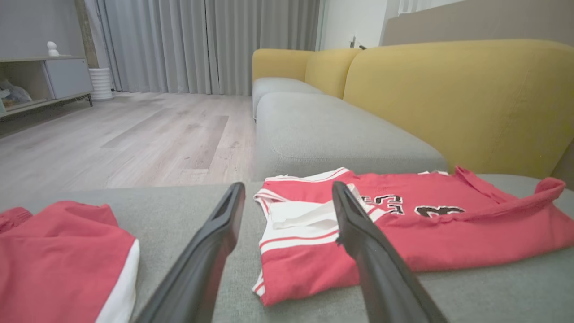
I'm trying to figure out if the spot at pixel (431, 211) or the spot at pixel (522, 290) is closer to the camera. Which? the spot at pixel (522, 290)
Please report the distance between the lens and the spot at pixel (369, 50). 129.9 centimeters
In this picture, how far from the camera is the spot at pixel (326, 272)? 18.9 centimeters
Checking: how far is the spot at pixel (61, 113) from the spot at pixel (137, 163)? 155.6 centimeters
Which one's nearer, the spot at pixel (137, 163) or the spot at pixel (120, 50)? the spot at pixel (137, 163)
